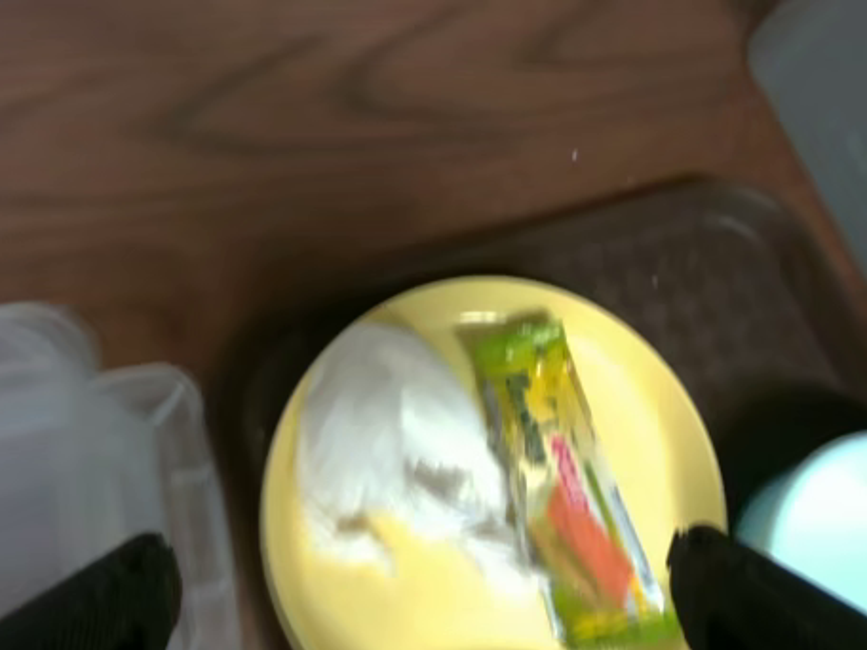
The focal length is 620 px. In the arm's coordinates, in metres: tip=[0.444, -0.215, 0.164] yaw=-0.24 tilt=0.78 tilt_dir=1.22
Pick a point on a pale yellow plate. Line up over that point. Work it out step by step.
Pale yellow plate: at (421, 626)
Going straight down, the gripper lands at: (368, 553)
Error right in the picture ≈ 0.022 m
Error up in the picture ≈ -0.028 m
Picture right, in the arm's axes = (cos(yaw), sin(yaw)) = (cos(-0.24), sin(-0.24)) = (0.971, -0.238)
Picture up, in the arm's axes = (-sin(yaw), cos(yaw)) = (0.238, 0.971)
Move = error right × picture right + error up × picture up = 0.022 × (0.971, -0.238) + (-0.028) × (0.238, 0.971) = (0.015, -0.032) m
New position = tip + move = (0.444, -0.215) + (0.015, -0.032) = (0.459, -0.247) m
Length of the move = √(0.015² + (-0.032)²) = 0.035 m
Lined up before moving (within 0.02 m)? 0.035 ≥ 0.02, so no
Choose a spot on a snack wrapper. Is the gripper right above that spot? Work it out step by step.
Snack wrapper: at (607, 607)
Going straight down, the gripper lands at: (368, 553)
Error right in the picture ≈ 0.093 m
Error up in the picture ≈ -0.019 m
Picture right, in the arm's axes = (cos(yaw), sin(yaw)) = (cos(-0.24), sin(-0.24)) = (0.971, -0.238)
Picture up, in the arm's axes = (-sin(yaw), cos(yaw)) = (0.238, 0.971)
Move = error right × picture right + error up × picture up = 0.093 × (0.971, -0.238) + (-0.019) × (0.238, 0.971) = (0.086, -0.041) m
New position = tip + move = (0.444, -0.215) + (0.086, -0.041) = (0.530, -0.256) m
Length of the move = √(0.086² + (-0.041)²) = 0.095 m
Lined up (within 0.02 m)? 0.095 ≥ 0.02, so no
